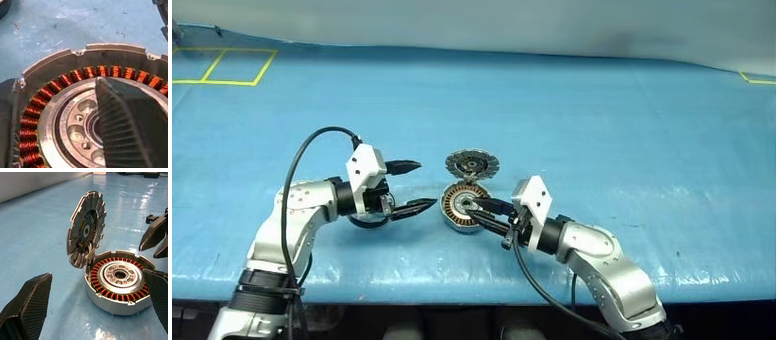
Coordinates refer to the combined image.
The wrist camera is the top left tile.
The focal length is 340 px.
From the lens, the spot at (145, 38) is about 0.232m away.
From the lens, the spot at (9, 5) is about 0.252m away.
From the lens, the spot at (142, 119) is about 0.079m away.
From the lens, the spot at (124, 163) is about 0.082m away.
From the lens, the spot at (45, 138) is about 0.146m away.
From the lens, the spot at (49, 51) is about 0.226m away.
